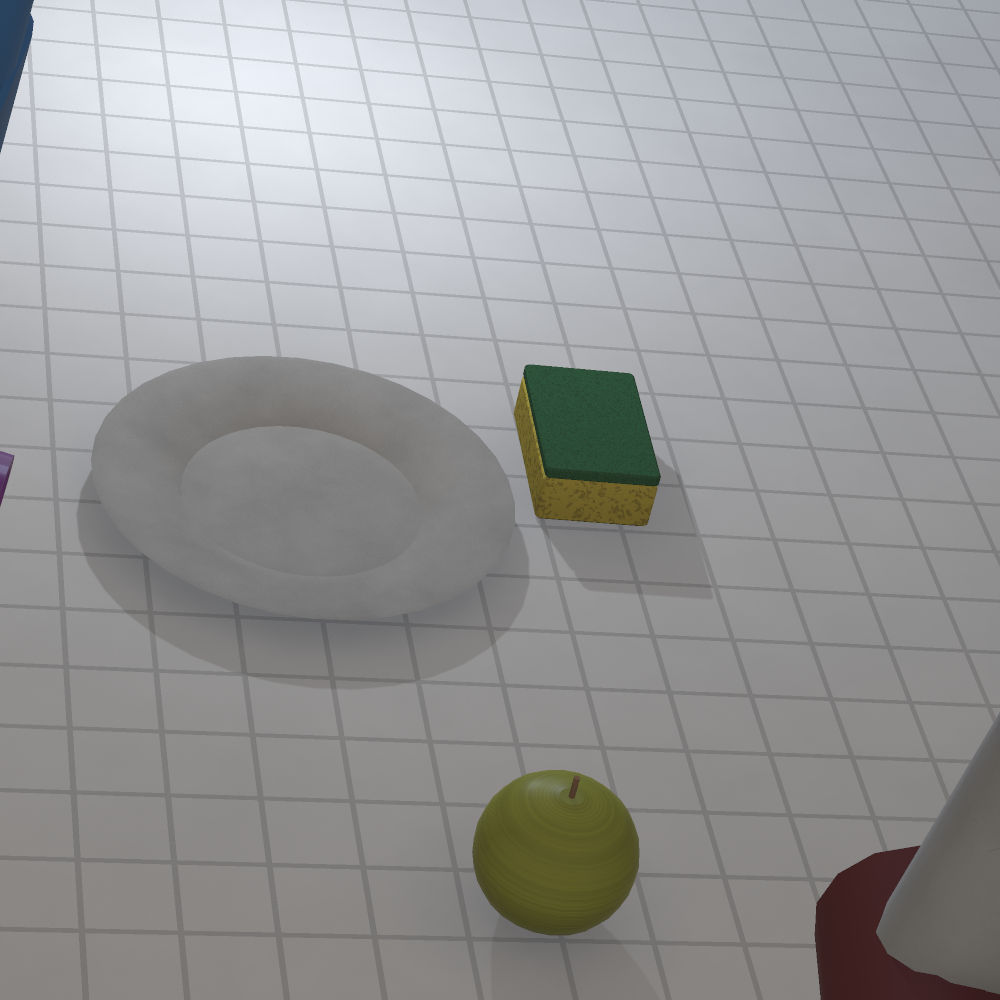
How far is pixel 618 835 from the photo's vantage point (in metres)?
1.150

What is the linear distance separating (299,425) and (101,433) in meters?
0.102

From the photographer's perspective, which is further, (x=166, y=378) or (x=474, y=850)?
(x=166, y=378)

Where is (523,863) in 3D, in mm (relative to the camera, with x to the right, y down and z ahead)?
(9, 141, 1140)

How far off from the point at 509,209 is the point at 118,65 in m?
0.240

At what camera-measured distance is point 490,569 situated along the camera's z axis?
1.333 m

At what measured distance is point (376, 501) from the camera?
1.375 meters

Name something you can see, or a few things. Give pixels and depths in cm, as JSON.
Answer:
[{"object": "plate", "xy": [303, 488], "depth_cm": 137.2}]

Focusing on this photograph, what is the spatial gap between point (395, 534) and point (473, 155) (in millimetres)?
364

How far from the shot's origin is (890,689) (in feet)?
4.407

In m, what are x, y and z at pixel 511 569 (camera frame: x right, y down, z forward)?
(0.005, 0.032, 1.360)

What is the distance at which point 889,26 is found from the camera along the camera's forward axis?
1884 mm

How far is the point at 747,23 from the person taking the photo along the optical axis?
184.8cm

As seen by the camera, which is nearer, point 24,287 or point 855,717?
point 855,717

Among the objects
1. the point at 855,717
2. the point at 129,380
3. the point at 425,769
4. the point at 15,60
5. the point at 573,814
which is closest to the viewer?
the point at 15,60

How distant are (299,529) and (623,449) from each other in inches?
6.45

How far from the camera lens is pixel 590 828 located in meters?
1.144

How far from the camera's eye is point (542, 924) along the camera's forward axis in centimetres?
115.0
